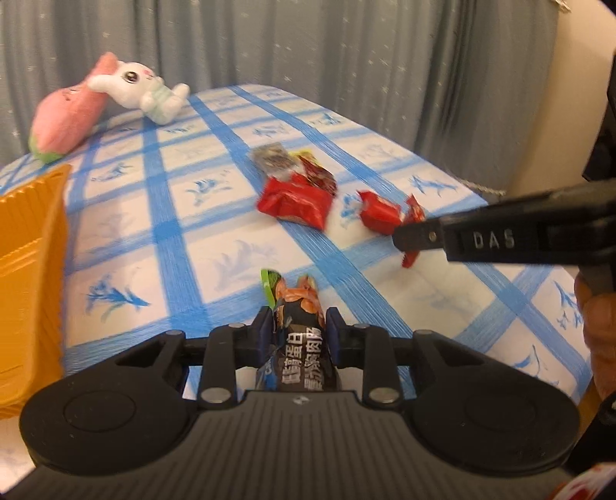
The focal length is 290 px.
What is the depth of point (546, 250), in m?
0.073
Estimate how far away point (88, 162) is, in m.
0.375
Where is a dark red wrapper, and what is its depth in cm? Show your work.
Position in the image: (302, 204)
Endpoints: (263, 192), (328, 211)
Span in the image = √((328 - 263)² + (211 - 192)²) = 68 px
Real span ≈ 6.2 cm
Distance from the camera = focal length × real span / span in the image = 290 × 6.2 / 68 = 26.4 cm
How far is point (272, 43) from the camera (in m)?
0.713
